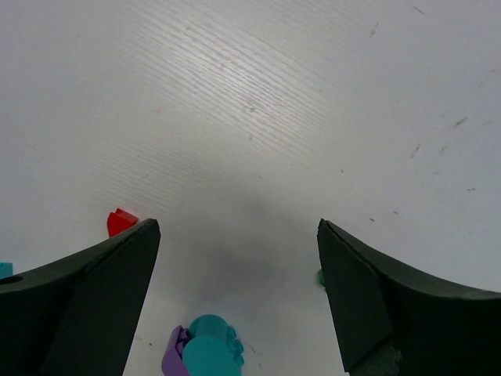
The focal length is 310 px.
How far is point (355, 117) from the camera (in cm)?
25.4
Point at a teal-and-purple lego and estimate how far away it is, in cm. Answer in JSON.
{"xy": [205, 356], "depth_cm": 24.9}
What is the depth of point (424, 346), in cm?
6.3
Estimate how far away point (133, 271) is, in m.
0.12
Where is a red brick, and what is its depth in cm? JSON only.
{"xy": [120, 223], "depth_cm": 24.6}
